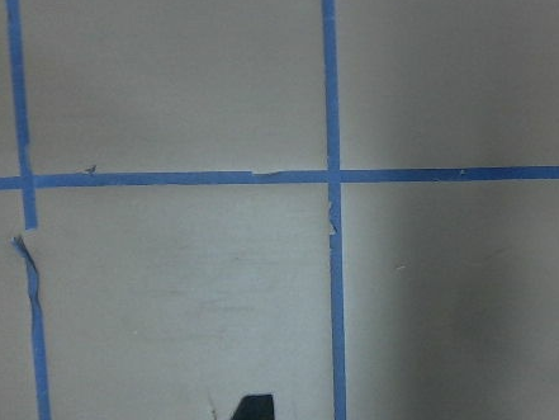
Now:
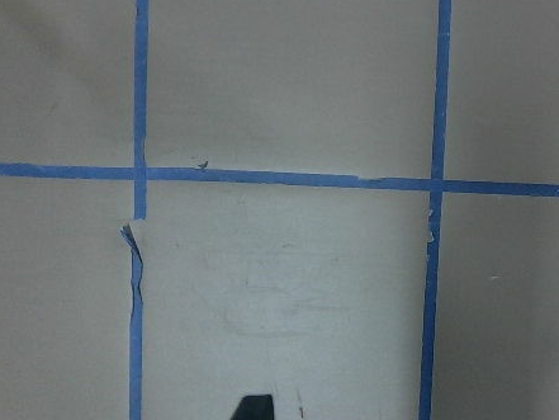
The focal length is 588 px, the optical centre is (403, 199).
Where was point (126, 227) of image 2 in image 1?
[17, 238]
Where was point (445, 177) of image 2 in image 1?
[342, 167]
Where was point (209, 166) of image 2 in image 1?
[98, 171]
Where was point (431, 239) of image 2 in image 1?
[333, 231]
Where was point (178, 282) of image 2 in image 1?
[76, 291]
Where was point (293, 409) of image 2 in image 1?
[204, 412]
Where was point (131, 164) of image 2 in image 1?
[17, 173]
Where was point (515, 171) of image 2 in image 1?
[414, 157]
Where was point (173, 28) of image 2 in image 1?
[48, 29]
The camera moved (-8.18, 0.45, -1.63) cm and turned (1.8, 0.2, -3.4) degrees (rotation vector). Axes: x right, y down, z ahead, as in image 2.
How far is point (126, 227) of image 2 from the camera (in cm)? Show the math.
In image 1: (17, 238)
Lens distortion: small
Corrected for the turn = (17, 238) rotated by (-1.8, -0.2, 3.4) degrees = (11, 234)
Disparity in x = 11 − 126 = -115 px
Pixels from centre = 11 − 403 = -392 px
Depth = (focal length × move right − pixels from centre × move ahead) ÷ disparity = (588 × (-8.18) − (-392) × (-1.63)) ÷ (-115) = (-4809.84 − 638.96) ÷ (-115) = -5448.8 ÷ (-115) = 47.4 cm
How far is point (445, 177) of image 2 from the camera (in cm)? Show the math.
In image 1: (342, 167)
Lens distortion: small
Corrected for the turn = (342, 167) rotated by (-1.8, -0.2, 3.4) degrees = (341, 182)
Disparity in x = 341 − 445 = -104 px
Pixels from centre = 341 − 403 = -62 px
Depth = (focal length × move right − pixels from centre × move ahead) ÷ disparity = (588 × (-8.18) − (-62) × (-1.63)) ÷ (-104) = (-4809.84 − 101.06) ÷ (-104) = -4910.9 ÷ (-104) = 47.2 cm
